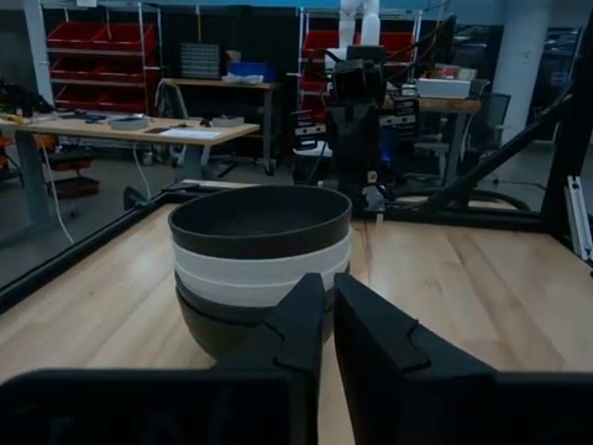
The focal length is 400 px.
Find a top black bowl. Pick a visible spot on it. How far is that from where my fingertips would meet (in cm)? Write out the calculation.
Where the fingertips would meet: pixel (334, 296), depth ≈ 11.0 cm
Top black bowl: pixel (266, 221), depth ≈ 39.7 cm
Ahead = object depth - fingertip depth = 39.7 - 11.0 = 28.7 cm
Right of the fingertips ≈ -4.1 cm
Down from the fingertips ≈ -2.4 cm
Total distance = √(ahead² + right² + down²) = √(28.7² + (-4.1)² + (-2.4)²) = 29.1 cm
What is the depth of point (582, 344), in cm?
41.7
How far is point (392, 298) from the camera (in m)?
0.48
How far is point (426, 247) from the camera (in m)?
0.65
